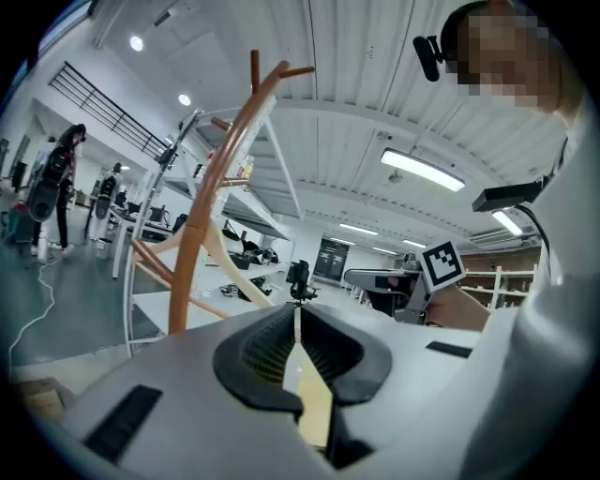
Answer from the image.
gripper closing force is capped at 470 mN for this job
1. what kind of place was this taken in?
it's a big indoor workspace with a white ceiling and a mezzanine railing.
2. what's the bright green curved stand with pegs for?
the curved stand with pegs is actually brown, not green, and it looks like it's for hanging coats.
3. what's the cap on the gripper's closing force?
it's capped at 470 mN.
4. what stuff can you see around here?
a brown stand with pegs, shelves, ceiling lights, people, a black and white square marker, a white cable
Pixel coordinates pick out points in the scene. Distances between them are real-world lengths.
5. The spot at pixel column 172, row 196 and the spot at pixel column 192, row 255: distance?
18.6 feet.
